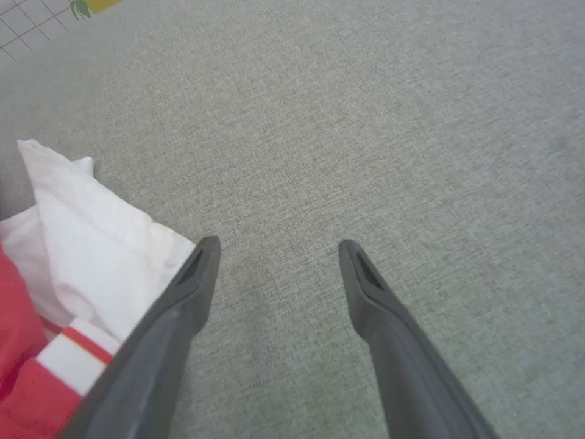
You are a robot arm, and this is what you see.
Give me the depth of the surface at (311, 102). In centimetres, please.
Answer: 16.3 centimetres
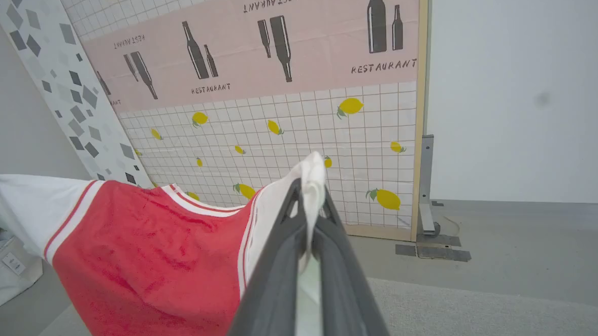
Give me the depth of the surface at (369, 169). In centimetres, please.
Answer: 85.3 centimetres
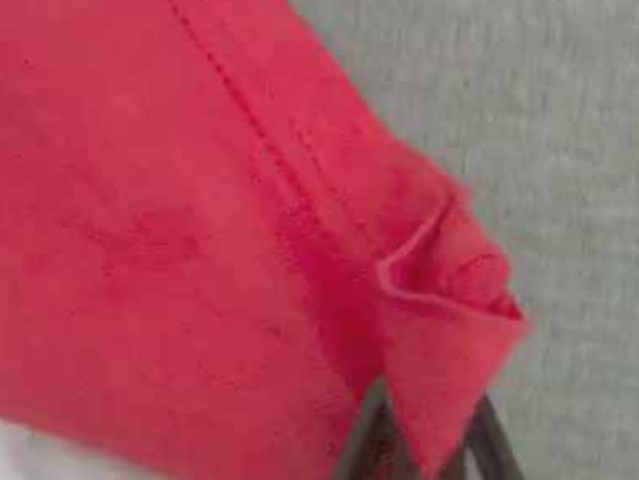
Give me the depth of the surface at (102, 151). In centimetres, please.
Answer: 13.7 centimetres
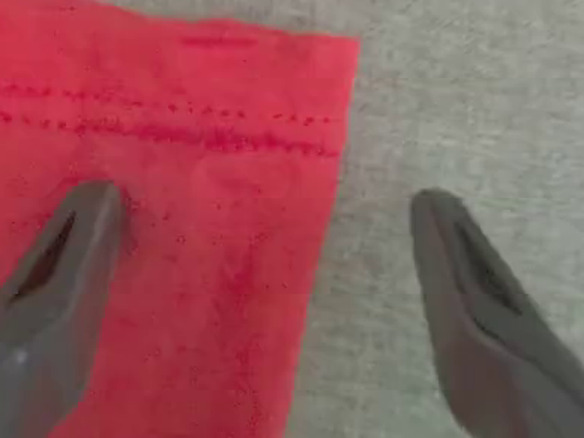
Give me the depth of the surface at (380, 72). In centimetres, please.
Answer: 13.0 centimetres
